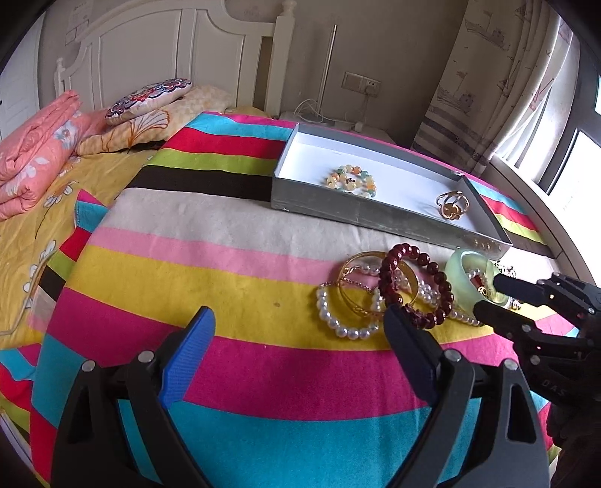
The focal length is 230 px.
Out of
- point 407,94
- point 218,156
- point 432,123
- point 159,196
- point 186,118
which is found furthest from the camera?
point 407,94

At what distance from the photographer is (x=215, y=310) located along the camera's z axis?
13.2cm

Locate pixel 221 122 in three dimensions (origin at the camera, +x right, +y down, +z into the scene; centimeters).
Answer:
(-13.0, -20.7, 33.1)

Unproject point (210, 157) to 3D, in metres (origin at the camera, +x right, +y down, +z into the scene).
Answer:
(-0.110, -0.111, 0.256)

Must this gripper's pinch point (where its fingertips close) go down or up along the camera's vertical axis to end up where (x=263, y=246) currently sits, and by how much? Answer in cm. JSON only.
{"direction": "up", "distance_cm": 3.5}

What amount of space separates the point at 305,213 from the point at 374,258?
2.81 inches

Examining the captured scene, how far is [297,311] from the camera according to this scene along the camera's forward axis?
0.142 m

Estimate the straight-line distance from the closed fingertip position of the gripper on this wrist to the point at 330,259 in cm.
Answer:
5.7

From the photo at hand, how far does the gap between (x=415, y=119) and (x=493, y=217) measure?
0.980 meters

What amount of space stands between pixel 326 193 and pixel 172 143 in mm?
233

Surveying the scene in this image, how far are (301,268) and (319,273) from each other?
0.013m

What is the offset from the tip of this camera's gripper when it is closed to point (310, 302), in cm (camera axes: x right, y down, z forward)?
(0.7, 0.1, 1.7)

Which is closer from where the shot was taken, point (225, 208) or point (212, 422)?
point (212, 422)

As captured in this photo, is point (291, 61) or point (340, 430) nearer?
point (340, 430)

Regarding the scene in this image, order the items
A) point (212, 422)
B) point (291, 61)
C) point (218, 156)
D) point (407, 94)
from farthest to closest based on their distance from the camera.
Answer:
point (407, 94) > point (291, 61) > point (218, 156) > point (212, 422)

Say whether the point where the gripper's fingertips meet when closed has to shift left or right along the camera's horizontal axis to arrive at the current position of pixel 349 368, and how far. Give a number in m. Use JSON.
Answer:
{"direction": "right", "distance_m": 0.029}

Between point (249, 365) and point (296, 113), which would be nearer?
point (249, 365)

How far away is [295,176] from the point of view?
0.242 meters

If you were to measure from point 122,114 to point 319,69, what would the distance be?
0.825 meters

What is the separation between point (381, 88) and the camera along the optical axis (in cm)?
84.2

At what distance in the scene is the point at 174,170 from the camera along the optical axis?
0.747ft

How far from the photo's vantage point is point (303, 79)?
2.744ft

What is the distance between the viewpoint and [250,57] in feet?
2.386

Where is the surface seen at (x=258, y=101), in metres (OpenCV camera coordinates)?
(-0.187, -0.661, 0.888)

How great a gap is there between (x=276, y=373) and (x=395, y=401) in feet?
0.242

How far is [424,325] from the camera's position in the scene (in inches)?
4.96

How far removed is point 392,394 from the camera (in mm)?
111
